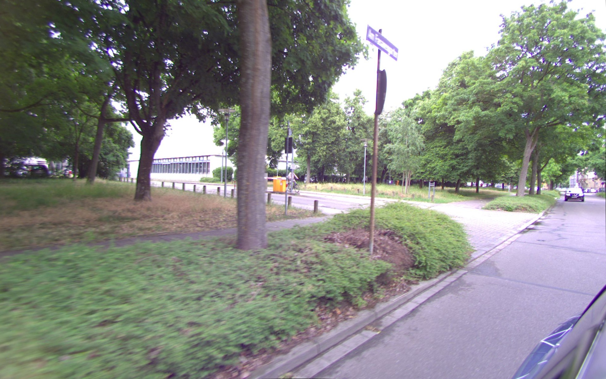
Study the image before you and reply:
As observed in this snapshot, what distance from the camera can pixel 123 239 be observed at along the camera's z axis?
624 centimetres

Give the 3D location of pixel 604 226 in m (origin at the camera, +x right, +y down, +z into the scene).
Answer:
(11.74, 1.49, 12.05)

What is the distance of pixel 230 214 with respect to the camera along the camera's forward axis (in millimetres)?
9988

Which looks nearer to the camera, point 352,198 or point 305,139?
point 352,198

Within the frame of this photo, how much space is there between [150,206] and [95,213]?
147 cm

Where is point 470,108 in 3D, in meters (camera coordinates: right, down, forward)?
(11.63, -5.08, 21.26)

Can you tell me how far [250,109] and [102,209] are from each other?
7168 millimetres

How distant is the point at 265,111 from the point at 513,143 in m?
33.6

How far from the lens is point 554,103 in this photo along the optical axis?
66.7ft

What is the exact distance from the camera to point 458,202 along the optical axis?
72.2 ft

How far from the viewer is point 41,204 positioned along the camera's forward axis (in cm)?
903

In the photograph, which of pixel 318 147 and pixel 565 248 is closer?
pixel 565 248

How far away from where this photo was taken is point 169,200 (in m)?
11.4

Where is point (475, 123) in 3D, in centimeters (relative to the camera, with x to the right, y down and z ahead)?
(1427, -484, 2537)

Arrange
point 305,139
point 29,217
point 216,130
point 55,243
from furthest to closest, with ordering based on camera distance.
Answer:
point 216,130
point 305,139
point 29,217
point 55,243

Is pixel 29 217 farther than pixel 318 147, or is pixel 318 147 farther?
pixel 318 147

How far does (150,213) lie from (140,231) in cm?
183

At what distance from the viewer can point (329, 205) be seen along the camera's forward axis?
15512mm

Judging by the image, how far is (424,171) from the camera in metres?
31.6

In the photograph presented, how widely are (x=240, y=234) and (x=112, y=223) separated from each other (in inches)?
124

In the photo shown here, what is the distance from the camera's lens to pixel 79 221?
7288 mm

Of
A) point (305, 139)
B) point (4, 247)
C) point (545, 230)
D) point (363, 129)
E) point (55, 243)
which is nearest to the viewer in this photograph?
point (4, 247)

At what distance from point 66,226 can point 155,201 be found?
11.9ft
